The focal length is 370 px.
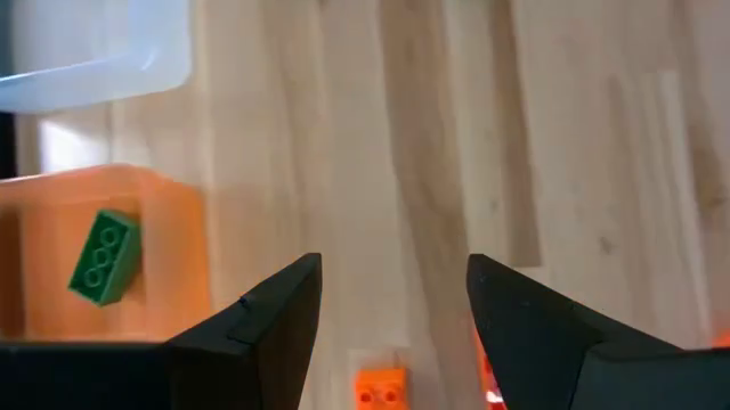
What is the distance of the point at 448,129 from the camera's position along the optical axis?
0.24 m

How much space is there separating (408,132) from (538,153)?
0.273 ft

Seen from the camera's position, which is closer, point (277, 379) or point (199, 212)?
point (277, 379)

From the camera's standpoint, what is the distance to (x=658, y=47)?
0.22m

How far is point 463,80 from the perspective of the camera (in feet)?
0.79

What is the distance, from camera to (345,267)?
25.2 cm

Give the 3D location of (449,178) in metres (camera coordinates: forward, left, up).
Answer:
(0.241, -0.054, 0.020)

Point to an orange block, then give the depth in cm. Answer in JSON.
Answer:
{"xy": [380, 391], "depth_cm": 22.8}

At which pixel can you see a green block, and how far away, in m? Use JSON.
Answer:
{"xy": [105, 256], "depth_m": 0.264}

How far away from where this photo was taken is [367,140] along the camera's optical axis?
0.25m

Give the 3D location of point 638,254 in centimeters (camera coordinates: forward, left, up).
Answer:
(22.0, -16.2, -2.8)

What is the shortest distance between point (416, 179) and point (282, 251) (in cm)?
10.6

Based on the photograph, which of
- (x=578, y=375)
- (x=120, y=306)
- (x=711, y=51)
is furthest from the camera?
(x=120, y=306)

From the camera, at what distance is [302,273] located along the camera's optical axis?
88mm

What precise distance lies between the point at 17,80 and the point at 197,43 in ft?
0.38

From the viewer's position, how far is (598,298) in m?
0.22

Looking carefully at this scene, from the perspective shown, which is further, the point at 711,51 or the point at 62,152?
the point at 62,152

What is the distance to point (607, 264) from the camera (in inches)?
8.76

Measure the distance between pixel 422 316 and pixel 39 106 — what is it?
335mm
